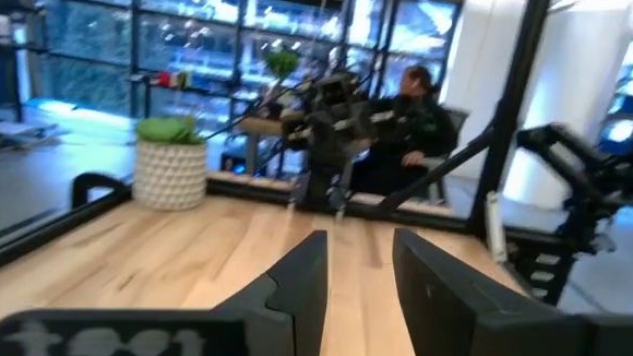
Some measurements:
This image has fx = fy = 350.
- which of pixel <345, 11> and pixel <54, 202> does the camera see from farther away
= pixel <345, 11>
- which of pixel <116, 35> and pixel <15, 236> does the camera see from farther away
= pixel <116, 35>
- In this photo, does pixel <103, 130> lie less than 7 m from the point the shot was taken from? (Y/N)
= Y
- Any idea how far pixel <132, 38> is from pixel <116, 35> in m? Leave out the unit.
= 0.19
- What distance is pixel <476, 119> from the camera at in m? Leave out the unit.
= 4.09
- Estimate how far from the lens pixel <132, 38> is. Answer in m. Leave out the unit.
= 4.12
